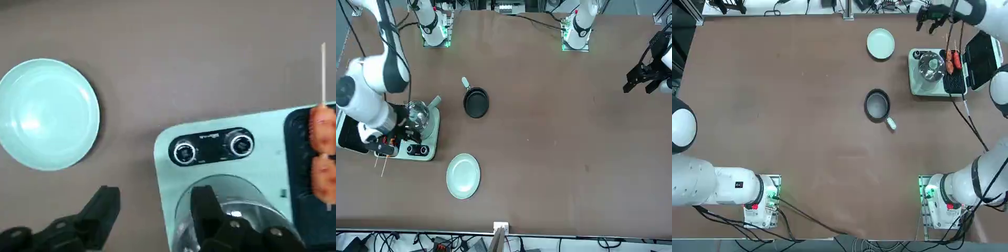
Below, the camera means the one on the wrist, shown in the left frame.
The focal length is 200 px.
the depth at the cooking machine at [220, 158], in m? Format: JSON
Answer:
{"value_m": 0.32}
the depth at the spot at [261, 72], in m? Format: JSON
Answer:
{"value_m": 0.36}
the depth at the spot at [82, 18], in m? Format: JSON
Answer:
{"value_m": 0.36}
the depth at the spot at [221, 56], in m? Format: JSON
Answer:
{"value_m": 0.36}
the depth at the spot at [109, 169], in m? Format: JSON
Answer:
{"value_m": 0.39}
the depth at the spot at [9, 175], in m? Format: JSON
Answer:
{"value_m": 0.40}
